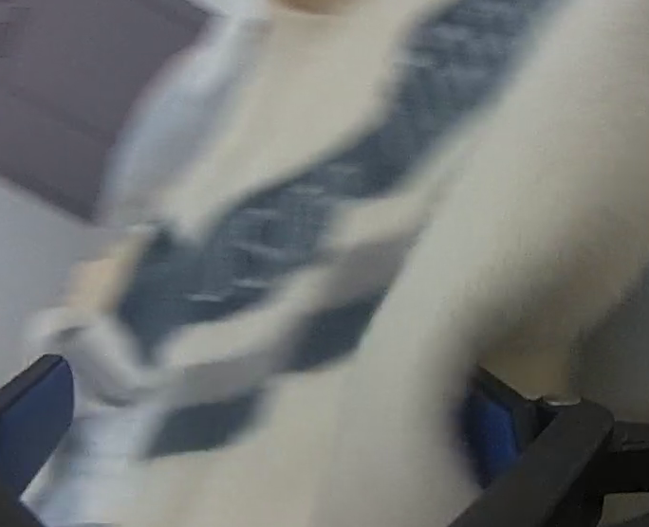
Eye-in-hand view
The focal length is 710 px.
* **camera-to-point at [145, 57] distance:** 1.5 metres
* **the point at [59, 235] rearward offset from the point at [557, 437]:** 2.0 metres
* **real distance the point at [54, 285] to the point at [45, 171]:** 0.3 metres
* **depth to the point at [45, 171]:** 1.9 metres
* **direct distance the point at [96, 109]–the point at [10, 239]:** 0.6 metres
